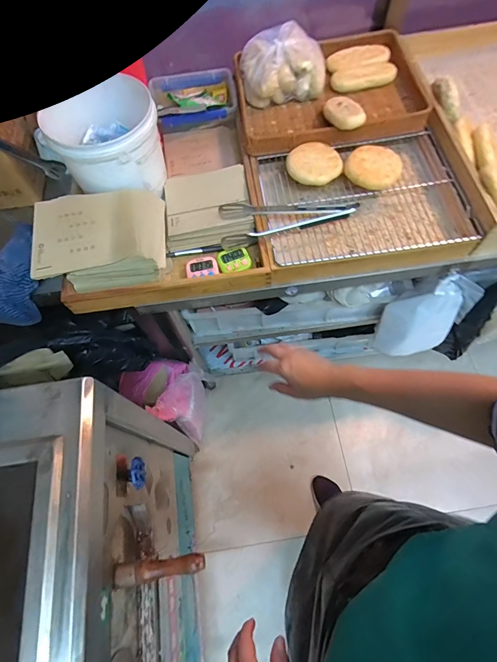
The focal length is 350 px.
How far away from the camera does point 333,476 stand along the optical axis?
131.7 cm

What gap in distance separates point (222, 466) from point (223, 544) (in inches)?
9.99

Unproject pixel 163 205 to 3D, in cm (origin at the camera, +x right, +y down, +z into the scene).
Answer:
(-18.2, -26.8, 75.3)

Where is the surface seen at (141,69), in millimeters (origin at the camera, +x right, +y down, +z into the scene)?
(-240, -587, 792)

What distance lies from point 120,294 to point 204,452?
842 mm

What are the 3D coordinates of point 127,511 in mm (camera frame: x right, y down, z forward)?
(-242, 360, 706)

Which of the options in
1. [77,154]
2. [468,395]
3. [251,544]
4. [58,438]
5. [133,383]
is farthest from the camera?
[251,544]

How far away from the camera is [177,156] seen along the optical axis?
88.3 centimetres

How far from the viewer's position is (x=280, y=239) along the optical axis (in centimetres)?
71.4

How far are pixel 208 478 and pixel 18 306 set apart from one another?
88.7 centimetres

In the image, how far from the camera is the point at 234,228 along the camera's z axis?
767mm

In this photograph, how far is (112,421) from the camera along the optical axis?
0.59 m

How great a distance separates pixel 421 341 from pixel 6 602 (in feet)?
3.21

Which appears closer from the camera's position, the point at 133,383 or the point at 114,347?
the point at 114,347

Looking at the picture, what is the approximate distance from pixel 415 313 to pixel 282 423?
0.72 m

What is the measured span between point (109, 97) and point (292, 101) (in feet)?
1.40

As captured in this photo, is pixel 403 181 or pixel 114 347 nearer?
pixel 403 181

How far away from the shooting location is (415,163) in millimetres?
810

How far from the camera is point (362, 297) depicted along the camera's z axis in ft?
2.87

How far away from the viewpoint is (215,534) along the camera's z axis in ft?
4.07

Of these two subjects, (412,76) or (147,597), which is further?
(412,76)

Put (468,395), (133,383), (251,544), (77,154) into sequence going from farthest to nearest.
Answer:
(251,544) → (133,383) → (77,154) → (468,395)

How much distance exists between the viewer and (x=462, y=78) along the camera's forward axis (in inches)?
39.52
